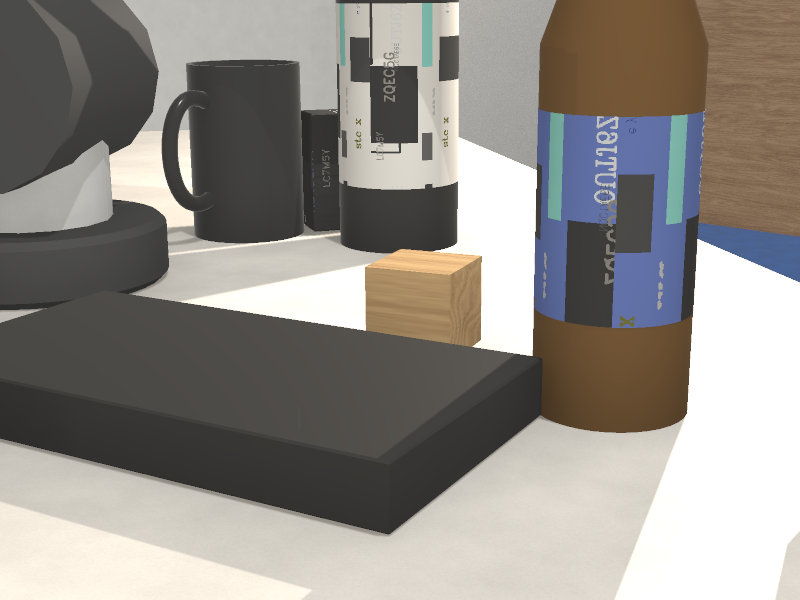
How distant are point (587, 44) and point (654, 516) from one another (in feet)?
0.522

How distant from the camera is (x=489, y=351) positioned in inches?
17.66

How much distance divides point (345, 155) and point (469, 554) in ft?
1.401

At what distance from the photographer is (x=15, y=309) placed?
1.978 ft

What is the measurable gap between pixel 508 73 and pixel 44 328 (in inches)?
80.43

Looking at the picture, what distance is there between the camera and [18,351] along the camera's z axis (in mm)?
453

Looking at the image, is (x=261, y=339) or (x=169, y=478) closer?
(x=169, y=478)

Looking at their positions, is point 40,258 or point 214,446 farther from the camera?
point 40,258

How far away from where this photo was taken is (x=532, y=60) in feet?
8.001

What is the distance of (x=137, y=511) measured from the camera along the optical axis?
368 millimetres

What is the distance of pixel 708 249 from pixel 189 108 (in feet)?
1.122

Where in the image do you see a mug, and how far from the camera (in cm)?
[240,150], 74.4 cm

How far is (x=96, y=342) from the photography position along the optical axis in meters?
0.464

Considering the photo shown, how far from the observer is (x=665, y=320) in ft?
1.389

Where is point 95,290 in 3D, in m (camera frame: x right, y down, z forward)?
(-0.159, -0.005, 0.613)

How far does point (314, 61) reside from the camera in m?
5.334

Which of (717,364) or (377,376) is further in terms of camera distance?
(717,364)

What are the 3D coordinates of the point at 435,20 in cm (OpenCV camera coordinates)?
(2.1, -16.6, 69.8)
